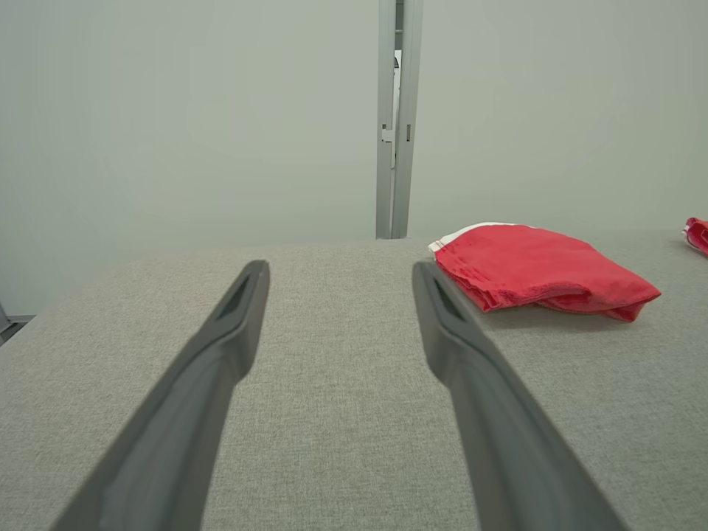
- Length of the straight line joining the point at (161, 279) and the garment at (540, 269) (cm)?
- 43.3 cm
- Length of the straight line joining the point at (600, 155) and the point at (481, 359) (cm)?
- 97.2 cm
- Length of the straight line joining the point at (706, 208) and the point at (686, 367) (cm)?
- 91.0 cm
